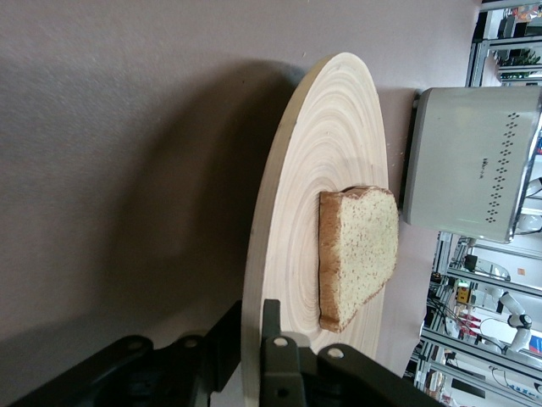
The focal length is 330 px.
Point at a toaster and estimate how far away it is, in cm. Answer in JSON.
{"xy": [470, 161], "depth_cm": 52.4}
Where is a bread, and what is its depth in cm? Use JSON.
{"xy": [359, 254], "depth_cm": 27.2}
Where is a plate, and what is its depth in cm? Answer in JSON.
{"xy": [292, 246], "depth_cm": 20.9}
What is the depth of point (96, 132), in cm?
12.6
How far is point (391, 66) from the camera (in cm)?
41.0
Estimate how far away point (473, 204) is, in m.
0.538
